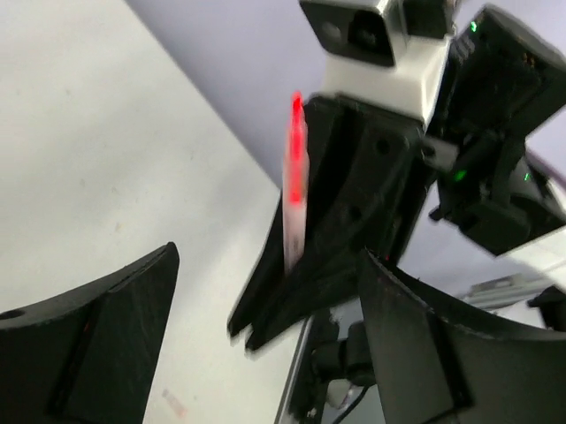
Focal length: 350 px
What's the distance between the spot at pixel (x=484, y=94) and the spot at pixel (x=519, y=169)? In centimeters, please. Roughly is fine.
8
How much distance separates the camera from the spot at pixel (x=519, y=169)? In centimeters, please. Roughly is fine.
24
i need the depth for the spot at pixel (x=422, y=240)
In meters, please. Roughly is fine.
0.74
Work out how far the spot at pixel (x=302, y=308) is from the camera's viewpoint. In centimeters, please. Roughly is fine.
17
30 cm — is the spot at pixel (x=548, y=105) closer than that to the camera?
yes
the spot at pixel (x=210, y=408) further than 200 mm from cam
yes
